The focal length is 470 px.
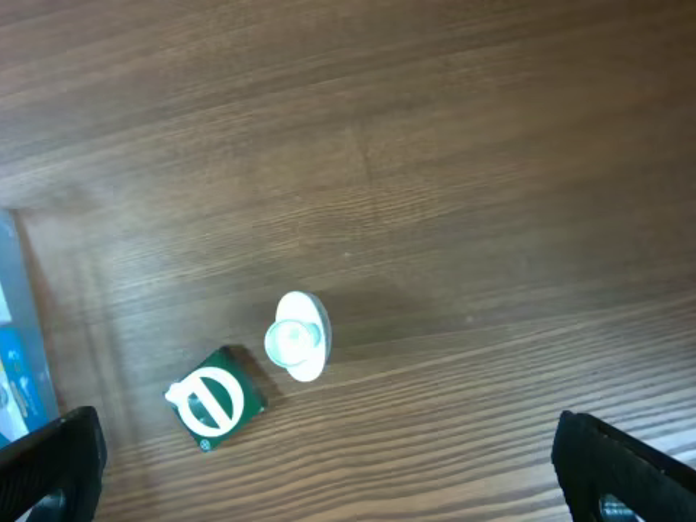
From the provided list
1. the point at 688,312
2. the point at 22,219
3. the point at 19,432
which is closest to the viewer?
the point at 19,432

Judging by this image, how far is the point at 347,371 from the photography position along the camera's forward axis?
40.9 cm

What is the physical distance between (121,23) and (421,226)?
0.344 m

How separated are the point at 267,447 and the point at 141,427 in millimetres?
114

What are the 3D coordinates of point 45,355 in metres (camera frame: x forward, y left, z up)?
(0.419, 0.274, -0.086)

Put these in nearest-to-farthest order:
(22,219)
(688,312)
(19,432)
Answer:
(19,432)
(688,312)
(22,219)

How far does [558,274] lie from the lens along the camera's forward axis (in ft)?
1.341

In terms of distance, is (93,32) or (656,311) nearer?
(656,311)

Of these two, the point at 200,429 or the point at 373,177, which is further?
the point at 373,177

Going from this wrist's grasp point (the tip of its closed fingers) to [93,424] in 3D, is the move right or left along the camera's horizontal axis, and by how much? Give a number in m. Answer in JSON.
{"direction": "left", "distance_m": 0.048}

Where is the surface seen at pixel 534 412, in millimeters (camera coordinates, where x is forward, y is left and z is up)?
(401, -158, -129)

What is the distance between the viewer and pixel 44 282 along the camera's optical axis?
42.4 centimetres

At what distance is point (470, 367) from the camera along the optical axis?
1.330 feet

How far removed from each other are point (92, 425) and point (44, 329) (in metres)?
0.403

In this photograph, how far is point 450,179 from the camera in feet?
1.373

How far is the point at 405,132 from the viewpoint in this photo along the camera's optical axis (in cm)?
42.3

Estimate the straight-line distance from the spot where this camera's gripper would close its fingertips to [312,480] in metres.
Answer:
0.346

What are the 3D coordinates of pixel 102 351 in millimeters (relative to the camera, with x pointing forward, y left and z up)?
(417, 221, -81)

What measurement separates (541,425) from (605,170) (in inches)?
8.99

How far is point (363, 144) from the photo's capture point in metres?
0.424

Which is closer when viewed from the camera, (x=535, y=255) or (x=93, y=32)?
(x=535, y=255)

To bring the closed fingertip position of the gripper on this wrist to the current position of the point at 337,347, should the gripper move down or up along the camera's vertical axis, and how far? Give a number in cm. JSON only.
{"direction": "down", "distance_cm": 4.1}

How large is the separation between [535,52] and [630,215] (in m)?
0.167

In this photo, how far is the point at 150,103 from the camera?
0.434m

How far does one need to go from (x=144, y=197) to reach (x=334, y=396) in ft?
0.814

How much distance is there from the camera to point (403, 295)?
1.352 feet

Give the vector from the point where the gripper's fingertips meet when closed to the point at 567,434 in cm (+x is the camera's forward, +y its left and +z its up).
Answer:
(-0.3, -4.5, 0.1)
